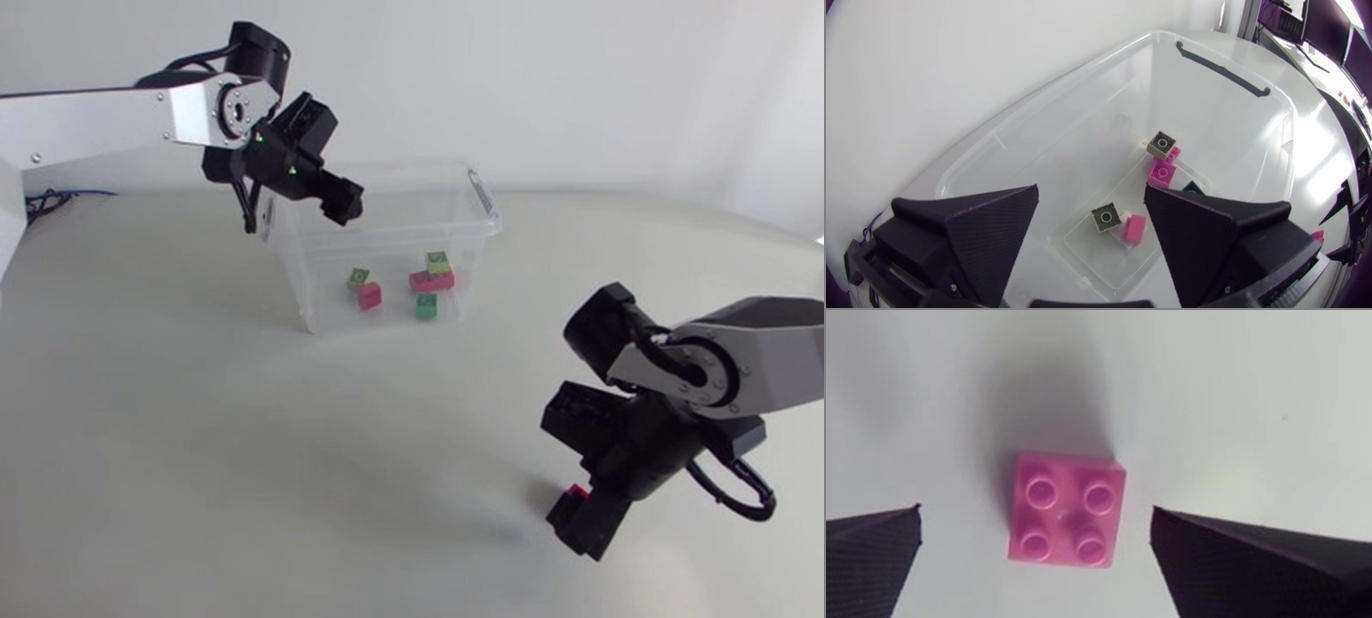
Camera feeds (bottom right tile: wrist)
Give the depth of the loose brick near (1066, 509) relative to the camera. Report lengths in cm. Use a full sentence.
In camera coordinates, the loose brick near (1066, 509) has a depth of 11.3 cm.

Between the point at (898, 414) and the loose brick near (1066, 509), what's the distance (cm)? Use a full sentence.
The vector from the point at (898, 414) to the loose brick near (1066, 509) has a length of 6.5 cm.

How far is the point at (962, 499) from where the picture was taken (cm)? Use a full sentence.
The image puts the point at (962, 499) at a depth of 12.9 cm.

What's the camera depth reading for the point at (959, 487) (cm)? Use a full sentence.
The depth of the point at (959, 487) is 12.9 cm.

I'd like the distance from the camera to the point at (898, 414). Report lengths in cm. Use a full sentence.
Seen from the camera, the point at (898, 414) lies at a depth of 12.1 cm.

